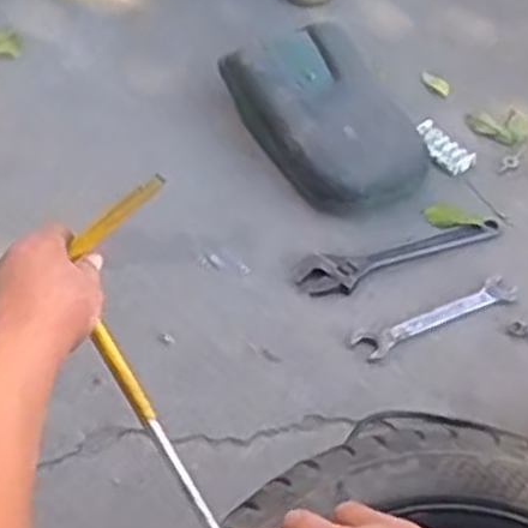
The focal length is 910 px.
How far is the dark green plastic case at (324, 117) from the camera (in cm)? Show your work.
Edge pixels: (264, 40), (390, 205)
Actual size across the line of sight ≈ 25.4 cm
Size in the image = √((390 - 264)² + (205 - 40)²) = 208 px
Depth = focal length · actual size / size in the image = 910 · 25.4 / 208 = 111.1 cm
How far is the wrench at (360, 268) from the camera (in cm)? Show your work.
Edge pixels: (293, 279), (500, 233)
Actual size across the line of sight ≈ 23.4 cm
Size in the image = √((500 - 293)² + (279 - 233)²) = 212 px
Depth = focal length · actual size / size in the image = 910 · 23.4 / 212 = 100.4 cm
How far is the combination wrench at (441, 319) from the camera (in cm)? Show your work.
Edge pixels: (354, 347), (507, 284)
Actual size across the line of sight ≈ 17.4 cm
Size in the image = √((507 - 354)² + (347 - 284)²) = 165 px
Depth = focal length · actual size / size in the image = 910 · 17.4 / 165 = 96.0 cm
